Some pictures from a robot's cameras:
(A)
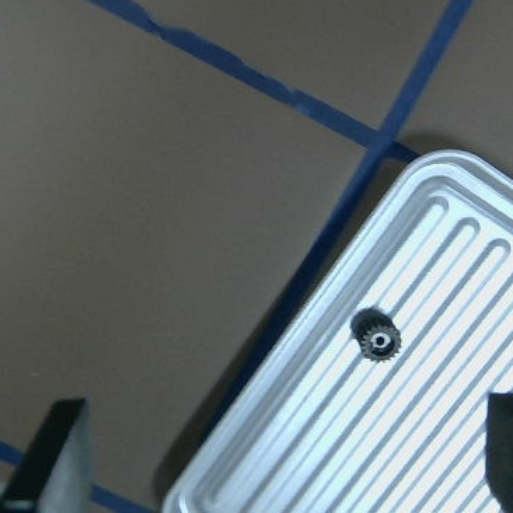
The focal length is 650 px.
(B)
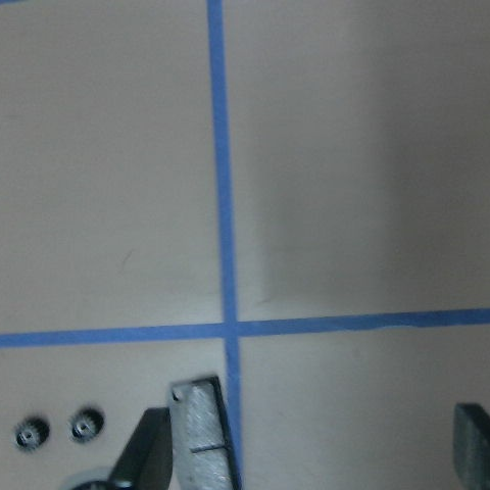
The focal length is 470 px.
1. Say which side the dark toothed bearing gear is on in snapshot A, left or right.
right
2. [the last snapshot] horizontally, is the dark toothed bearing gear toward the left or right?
left
